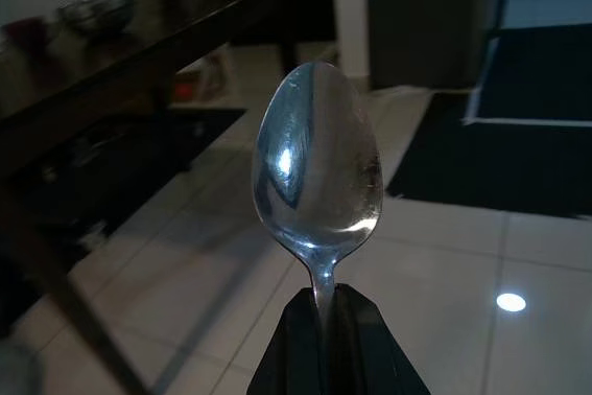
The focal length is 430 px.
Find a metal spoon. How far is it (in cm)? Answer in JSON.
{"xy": [315, 166], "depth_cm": 11.9}
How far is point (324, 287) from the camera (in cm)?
10.1
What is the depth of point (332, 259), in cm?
11.9
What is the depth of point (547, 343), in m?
0.886
